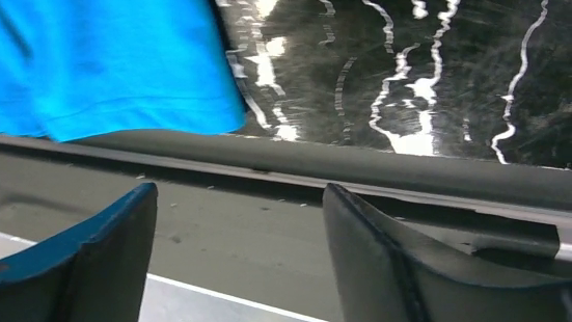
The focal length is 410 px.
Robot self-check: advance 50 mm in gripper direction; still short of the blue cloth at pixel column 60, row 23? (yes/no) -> Yes.
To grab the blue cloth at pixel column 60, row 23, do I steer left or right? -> Should be left.
